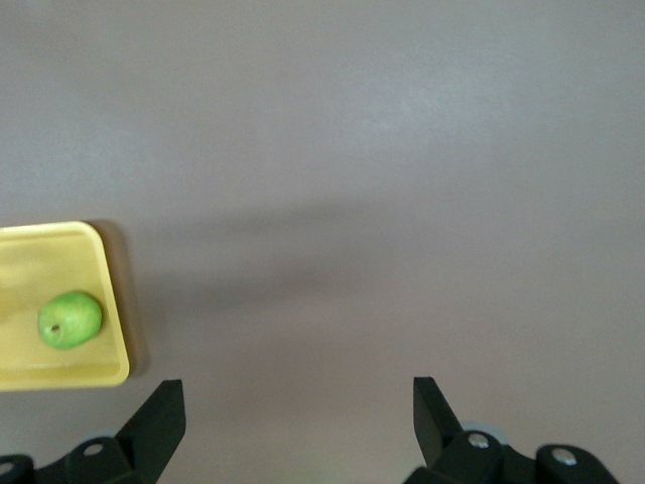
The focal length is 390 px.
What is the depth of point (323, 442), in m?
0.635
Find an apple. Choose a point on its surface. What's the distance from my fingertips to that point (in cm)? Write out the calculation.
Where the fingertips would meet: at (299, 385), depth ≈ 16.4 cm
Apple: at (71, 320), depth ≈ 55.3 cm
Ahead = object depth − fingertip depth = 55.3 − 16.4 = 38.9 cm
Right of the fingertips ≈ -35.3 cm
Down from the fingertips ≈ 5.0 cm
Total distance = √(ahead² + right² + down²) = √(38.9² + (-35.3)² + 5.0²) = 52.8 cm
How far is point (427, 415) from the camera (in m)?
0.127
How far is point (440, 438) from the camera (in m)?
0.114
